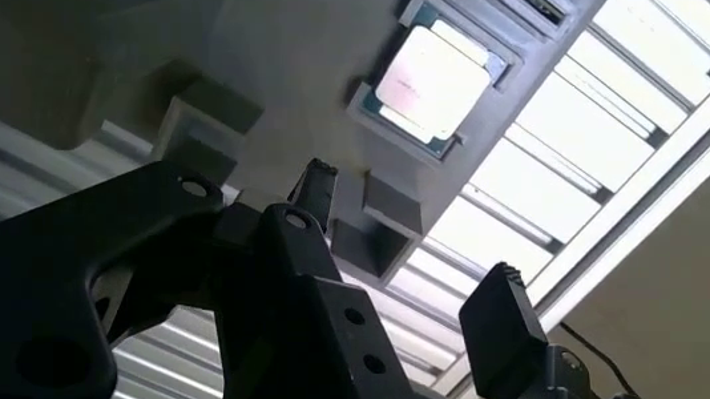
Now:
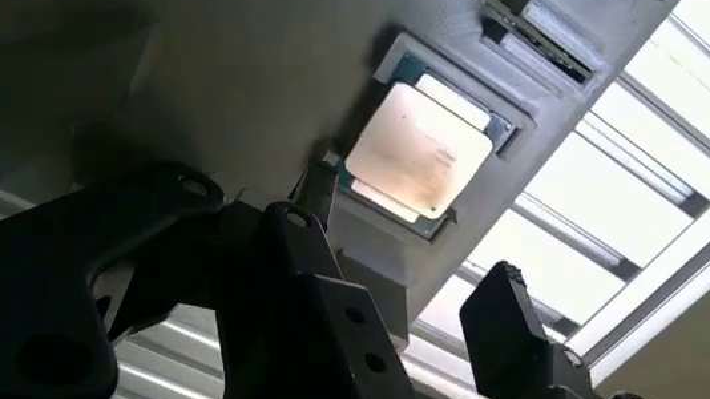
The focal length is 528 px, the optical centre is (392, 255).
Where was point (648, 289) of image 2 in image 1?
[619, 212]
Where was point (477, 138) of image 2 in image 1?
[479, 73]
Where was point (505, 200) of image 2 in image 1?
[500, 128]
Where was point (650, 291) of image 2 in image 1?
[621, 215]
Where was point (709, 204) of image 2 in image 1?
[667, 136]
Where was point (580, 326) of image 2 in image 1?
[564, 245]
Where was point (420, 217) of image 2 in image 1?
[433, 138]
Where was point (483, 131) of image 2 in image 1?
[483, 66]
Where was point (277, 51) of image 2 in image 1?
[324, 2]
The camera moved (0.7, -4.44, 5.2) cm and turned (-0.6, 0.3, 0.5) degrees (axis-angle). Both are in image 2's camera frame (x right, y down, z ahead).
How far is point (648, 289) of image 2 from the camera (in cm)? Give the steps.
Same point in image 1: (619, 212)
Lens distortion: small
Corrected for the turn = (619, 212) rotated by (0.6, -0.3, -0.5) degrees = (616, 205)
Shift in y = 205 - 289 = -84 px
Pixels from centre = 205 - 255 = -50 px
Depth = (focal length * move down - pixels from centre * move ahead) / shift = (528 * (-4.44) - (-50) * 5.2) / (-84) = (-2344.32 - (-260)) / (-84) = -2084.32 / (-84) = 24.8 cm
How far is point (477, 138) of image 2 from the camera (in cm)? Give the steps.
Same point in image 1: (479, 73)
Lens distortion: small
Corrected for the turn = (479, 73) rotated by (0.6, -0.3, -0.5) degrees = (475, 66)
Shift in y = 66 - 138 = -72 px
Pixels from centre = 66 - 255 = -189 px
Depth = (focal length * move down - pixels from centre * move ahead) / shift = (528 * (-4.44) - (-189) * 5.2) / (-72) = (-2344.32 - (-982.8)) / (-72) = -1361.52 / (-72) = 18.9 cm
